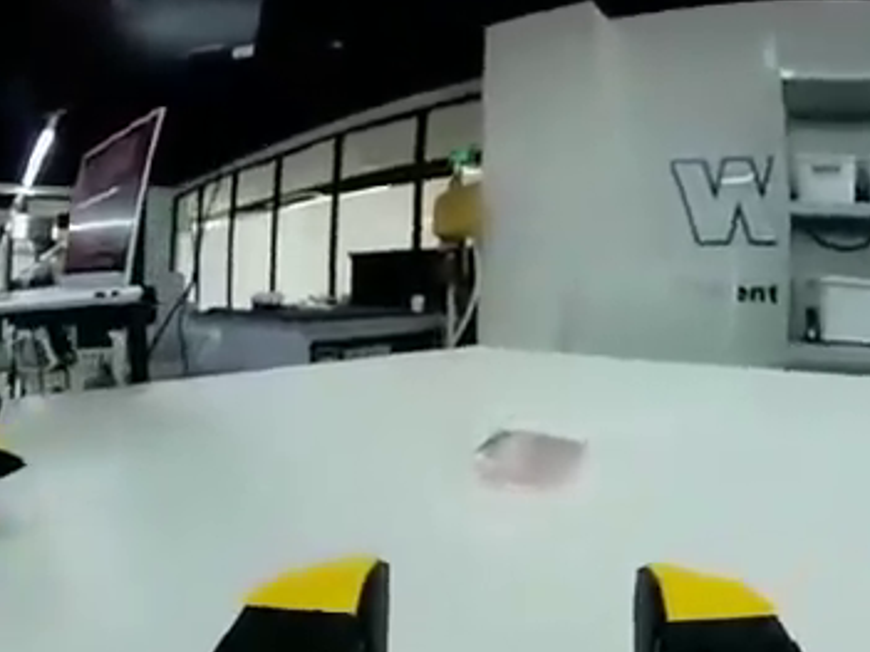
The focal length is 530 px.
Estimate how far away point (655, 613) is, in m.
0.08
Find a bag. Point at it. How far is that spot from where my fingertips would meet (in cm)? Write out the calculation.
Where the fingertips would meet: at (537, 541), depth ≈ 12.8 cm
Bag: at (531, 454), depth ≈ 37.4 cm
Ahead = object depth - fingertip depth = 37.4 - 12.8 = 24.6 cm
Right of the fingertips ≈ 1.6 cm
Down from the fingertips ≈ 3.8 cm
Total distance = √(ahead² + right² + down²) = √(24.6² + 1.6² + 3.8²) = 24.9 cm
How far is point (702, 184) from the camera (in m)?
2.51
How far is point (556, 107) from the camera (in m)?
2.79
